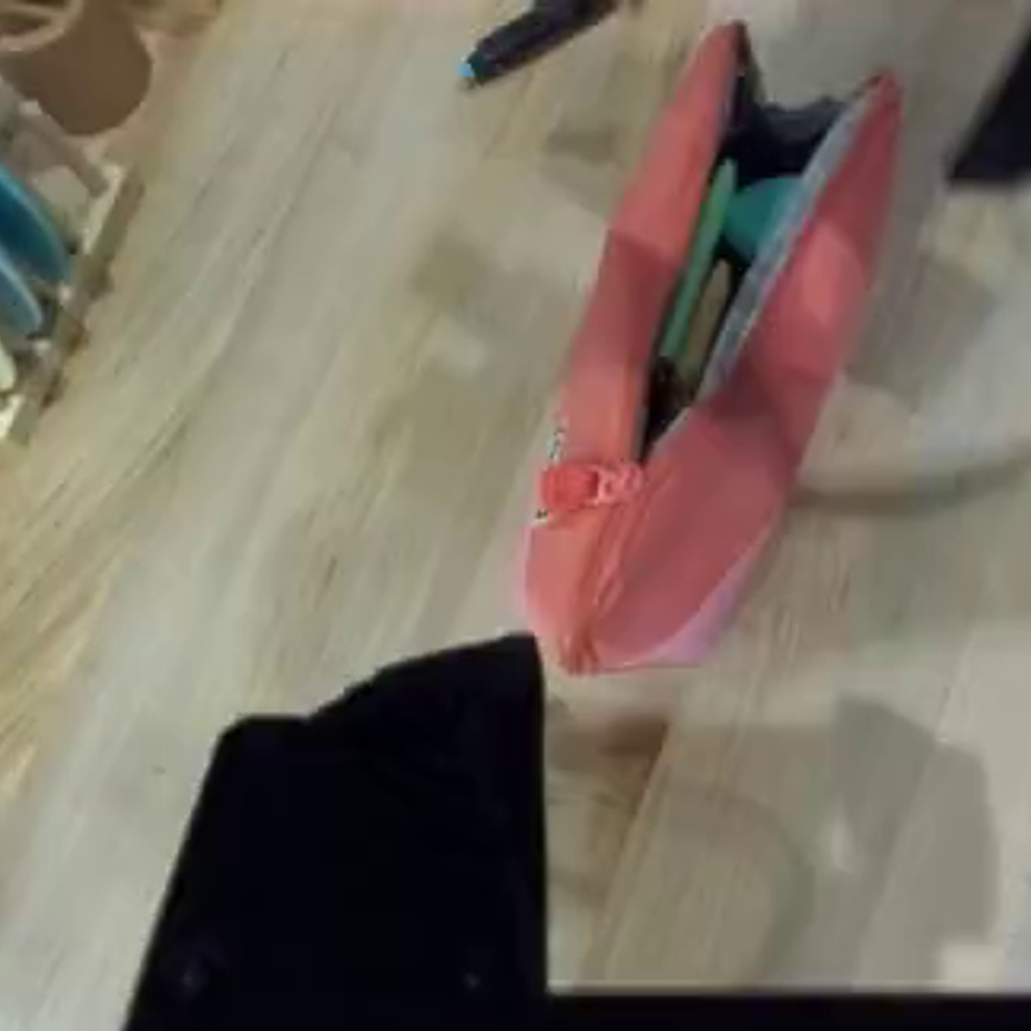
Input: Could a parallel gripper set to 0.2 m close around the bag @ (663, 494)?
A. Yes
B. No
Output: A
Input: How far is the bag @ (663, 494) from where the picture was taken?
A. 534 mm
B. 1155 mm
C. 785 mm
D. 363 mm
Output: D
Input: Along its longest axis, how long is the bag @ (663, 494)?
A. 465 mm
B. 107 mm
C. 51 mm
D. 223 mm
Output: D
